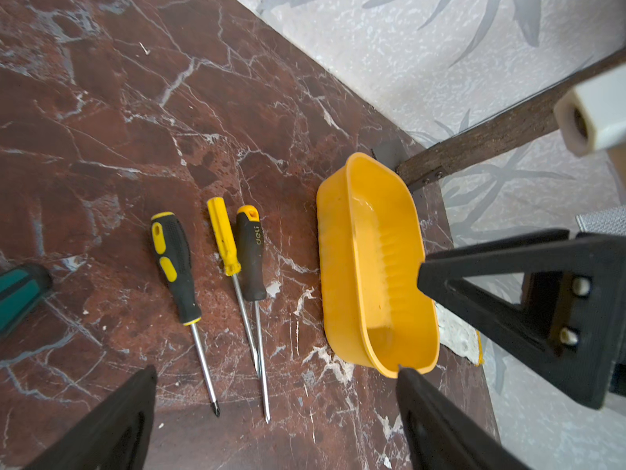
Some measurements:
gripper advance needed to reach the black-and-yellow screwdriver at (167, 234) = 11.6 centimeters
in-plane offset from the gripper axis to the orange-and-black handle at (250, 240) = left 2.2 centimeters, down 2.9 centimeters
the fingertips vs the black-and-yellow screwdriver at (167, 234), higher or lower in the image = lower
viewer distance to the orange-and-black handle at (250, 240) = 24.8 centimeters
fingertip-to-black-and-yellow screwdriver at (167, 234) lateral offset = left 8.1 centimeters
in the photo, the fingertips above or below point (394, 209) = below
